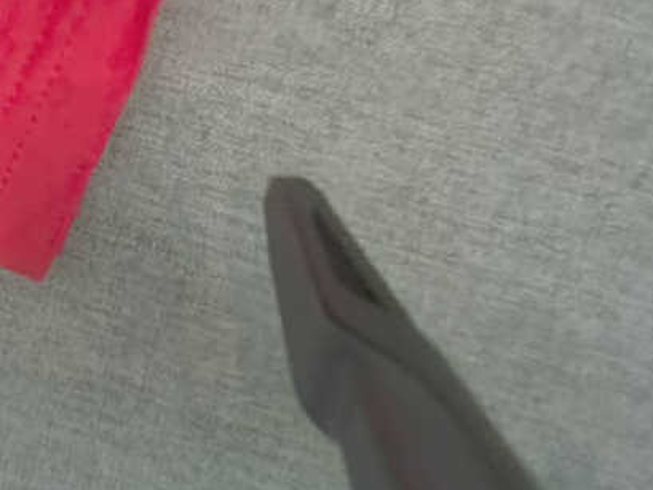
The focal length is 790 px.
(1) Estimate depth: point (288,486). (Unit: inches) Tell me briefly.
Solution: The range from the camera to point (288,486) is 6.4 inches.
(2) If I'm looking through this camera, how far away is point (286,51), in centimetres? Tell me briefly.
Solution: The z-distance from the camera to point (286,51) is 14.1 centimetres.
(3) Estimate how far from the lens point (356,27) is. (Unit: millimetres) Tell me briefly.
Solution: Measured from the camera, point (356,27) is 142 millimetres away.
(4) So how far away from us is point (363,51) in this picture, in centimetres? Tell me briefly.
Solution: Relative to the camera, point (363,51) sits at a depth of 14.4 centimetres.
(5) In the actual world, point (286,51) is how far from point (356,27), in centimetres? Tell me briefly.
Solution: The segment joining point (286,51) and point (356,27) has a length of 1.3 centimetres.
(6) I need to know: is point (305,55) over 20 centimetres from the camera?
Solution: no
